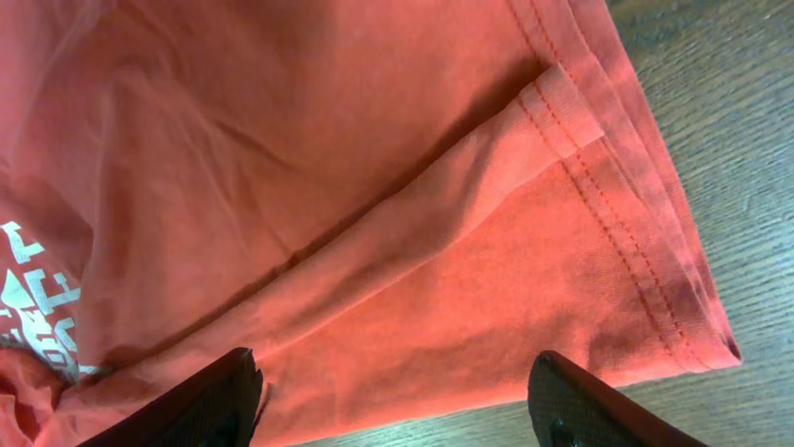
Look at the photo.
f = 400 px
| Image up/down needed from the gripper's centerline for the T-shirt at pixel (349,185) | up |
